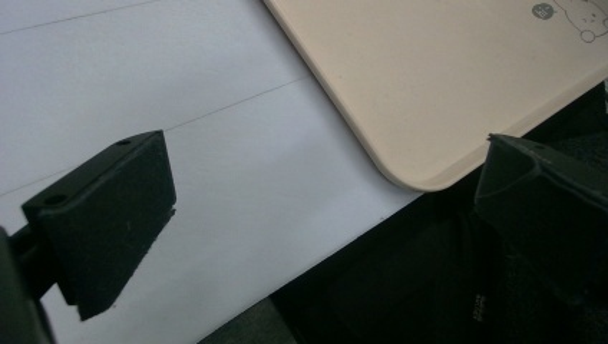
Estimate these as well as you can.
(1) How far apart, point to point, are the spot at 565,171 and the spot at 373,121 in meters?
Solution: 0.146
(2) camera to the spot at 373,121 distance pls
Report lengths in meters.
Solution: 0.207
(3) What is the true 3D distance from the spot at 535,152 to the spot at 248,109 in meters?
Solution: 0.153
(4) Compute the depth of the spot at 191,162 in camera coordinates. Report lengths in meters.
Solution: 0.172
(5) What is the true 3D distance from the spot at 264,235 to the spot at 463,29 in meters?
Solution: 0.242
(6) Less than 0.1 m between the lens and the spot at 264,235?
Solution: nope
